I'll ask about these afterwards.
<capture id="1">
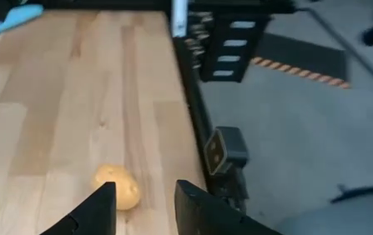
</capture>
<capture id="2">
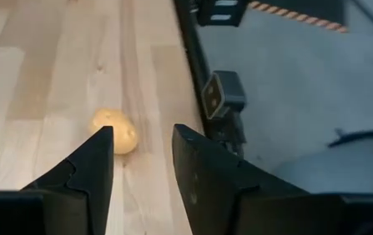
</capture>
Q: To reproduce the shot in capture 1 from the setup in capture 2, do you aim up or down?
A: up
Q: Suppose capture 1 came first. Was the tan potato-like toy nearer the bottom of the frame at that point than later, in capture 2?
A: yes
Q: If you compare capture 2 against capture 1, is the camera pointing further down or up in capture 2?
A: down
